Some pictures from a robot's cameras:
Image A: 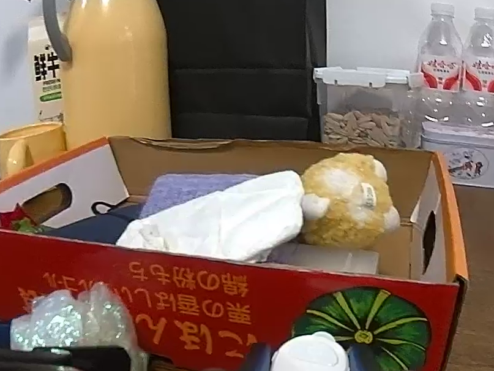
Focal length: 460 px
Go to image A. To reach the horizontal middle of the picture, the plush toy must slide left.
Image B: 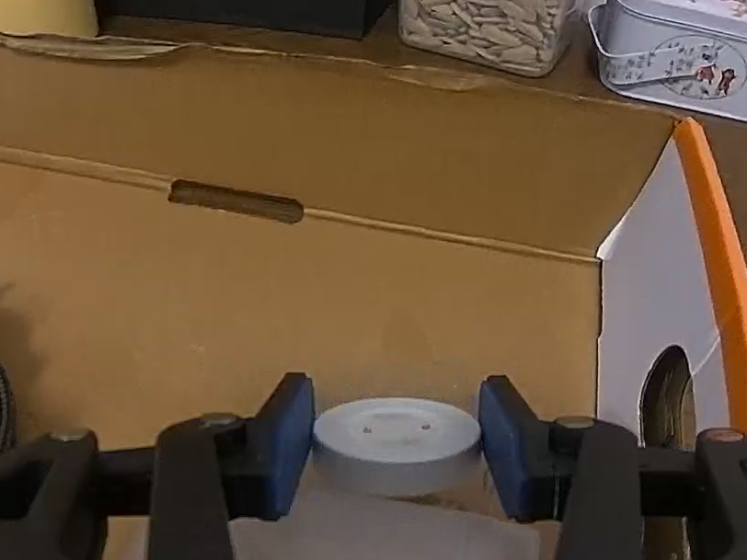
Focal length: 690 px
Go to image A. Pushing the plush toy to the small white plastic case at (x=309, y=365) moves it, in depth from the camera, closer
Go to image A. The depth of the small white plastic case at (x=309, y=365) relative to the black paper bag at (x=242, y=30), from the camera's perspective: closer.
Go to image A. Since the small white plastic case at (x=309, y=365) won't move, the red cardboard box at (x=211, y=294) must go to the right in the image to meet it.
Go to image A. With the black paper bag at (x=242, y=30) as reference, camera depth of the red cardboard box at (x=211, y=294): closer.
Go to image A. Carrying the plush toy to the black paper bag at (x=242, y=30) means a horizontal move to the left in the frame.
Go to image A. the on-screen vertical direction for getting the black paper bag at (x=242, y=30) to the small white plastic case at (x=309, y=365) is down
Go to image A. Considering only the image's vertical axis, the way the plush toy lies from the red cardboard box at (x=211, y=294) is up.
